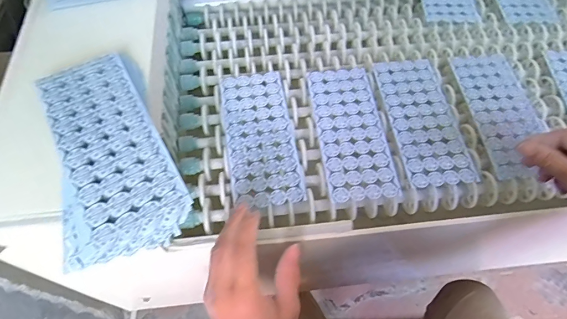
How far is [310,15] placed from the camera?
60.9 centimetres

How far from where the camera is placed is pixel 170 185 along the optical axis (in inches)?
11.97

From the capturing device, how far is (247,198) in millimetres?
414

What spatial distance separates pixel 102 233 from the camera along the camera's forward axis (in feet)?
0.93

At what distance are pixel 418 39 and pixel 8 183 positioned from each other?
0.56 m

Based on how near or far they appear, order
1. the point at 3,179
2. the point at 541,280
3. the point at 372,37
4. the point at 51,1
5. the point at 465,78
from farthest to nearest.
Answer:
the point at 541,280 → the point at 372,37 → the point at 465,78 → the point at 51,1 → the point at 3,179

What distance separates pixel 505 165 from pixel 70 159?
46.6cm

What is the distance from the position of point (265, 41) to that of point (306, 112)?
5.50 inches

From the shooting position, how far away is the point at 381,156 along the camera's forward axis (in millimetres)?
444

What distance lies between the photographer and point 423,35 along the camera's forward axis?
1.920 feet

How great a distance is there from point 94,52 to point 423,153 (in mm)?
404

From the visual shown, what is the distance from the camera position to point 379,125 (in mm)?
467

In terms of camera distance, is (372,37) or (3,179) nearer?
(3,179)

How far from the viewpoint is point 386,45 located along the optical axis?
569 mm

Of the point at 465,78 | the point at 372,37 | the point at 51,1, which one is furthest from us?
the point at 372,37

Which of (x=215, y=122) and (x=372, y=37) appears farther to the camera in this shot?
(x=372, y=37)

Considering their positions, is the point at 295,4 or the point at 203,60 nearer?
the point at 203,60

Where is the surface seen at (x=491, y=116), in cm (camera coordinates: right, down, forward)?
(27.0, -5.6, 47.6)

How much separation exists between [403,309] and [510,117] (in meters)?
0.98

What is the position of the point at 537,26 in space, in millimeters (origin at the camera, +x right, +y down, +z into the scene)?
(404, -212, 582)

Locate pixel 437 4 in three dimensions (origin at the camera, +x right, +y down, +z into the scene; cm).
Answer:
(25.4, -25.6, 60.3)

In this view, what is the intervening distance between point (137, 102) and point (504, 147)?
1.413ft

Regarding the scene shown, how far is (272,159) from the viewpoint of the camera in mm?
441
